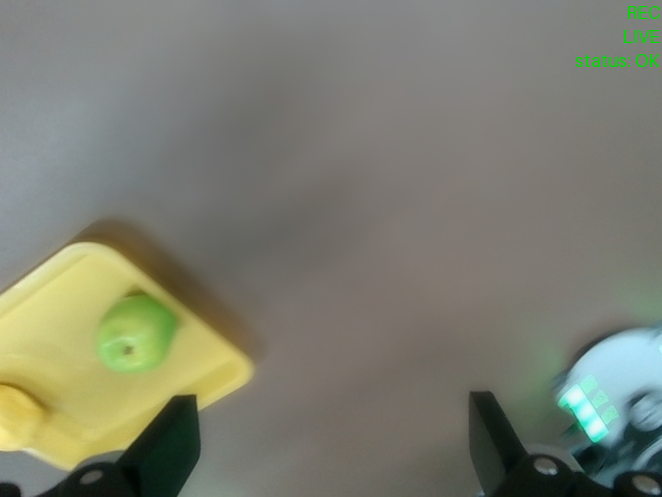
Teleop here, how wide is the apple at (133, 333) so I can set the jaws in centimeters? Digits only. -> 7.9
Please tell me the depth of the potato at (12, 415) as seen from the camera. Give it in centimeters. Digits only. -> 54.6
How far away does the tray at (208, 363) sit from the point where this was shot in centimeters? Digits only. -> 59.8
